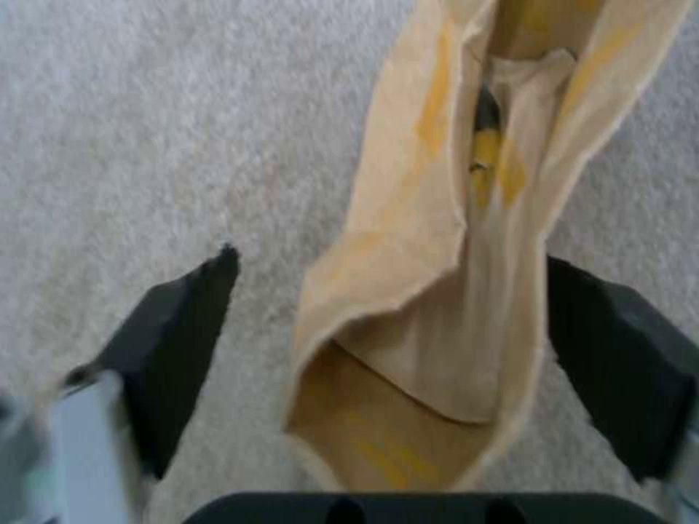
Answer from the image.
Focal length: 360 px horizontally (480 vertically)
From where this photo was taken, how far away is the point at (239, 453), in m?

0.167

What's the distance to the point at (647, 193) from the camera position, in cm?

14.4

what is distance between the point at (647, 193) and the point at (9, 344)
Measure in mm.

343

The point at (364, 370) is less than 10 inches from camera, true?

Yes

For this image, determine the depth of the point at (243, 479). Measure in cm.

16.4

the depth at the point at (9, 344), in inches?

8.5

